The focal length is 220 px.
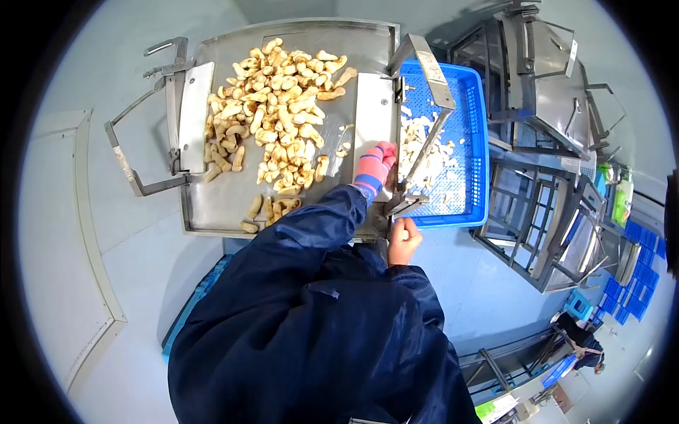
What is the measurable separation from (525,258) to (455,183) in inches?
26.99

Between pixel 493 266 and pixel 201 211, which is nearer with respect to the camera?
pixel 201 211

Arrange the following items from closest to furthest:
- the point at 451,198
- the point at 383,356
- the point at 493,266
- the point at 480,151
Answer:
1. the point at 383,356
2. the point at 480,151
3. the point at 451,198
4. the point at 493,266

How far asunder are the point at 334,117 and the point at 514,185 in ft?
4.988

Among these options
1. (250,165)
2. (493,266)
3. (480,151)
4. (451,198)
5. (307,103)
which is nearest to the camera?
(307,103)

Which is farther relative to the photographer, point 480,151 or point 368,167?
point 480,151

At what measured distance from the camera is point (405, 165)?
0.719m

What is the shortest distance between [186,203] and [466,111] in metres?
1.010

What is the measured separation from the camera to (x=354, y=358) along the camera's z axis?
16.5 centimetres

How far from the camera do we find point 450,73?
1.967 ft

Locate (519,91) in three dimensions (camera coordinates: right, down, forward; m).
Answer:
(0.627, -0.495, 0.506)

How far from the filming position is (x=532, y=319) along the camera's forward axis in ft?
6.018

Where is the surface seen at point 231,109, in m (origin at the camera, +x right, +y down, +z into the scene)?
(-0.266, -0.257, 0.382)

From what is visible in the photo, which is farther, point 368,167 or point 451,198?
point 451,198

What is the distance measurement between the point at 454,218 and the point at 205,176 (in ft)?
2.680

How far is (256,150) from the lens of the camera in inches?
18.91

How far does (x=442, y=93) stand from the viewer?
0.214m

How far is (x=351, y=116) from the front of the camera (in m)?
0.467

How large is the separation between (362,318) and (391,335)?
1.39 inches

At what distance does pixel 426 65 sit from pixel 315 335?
0.347 m

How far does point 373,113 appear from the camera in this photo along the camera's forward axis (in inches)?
18.01

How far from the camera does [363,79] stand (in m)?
0.431

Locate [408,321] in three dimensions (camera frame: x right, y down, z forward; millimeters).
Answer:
(68, 114, 233)
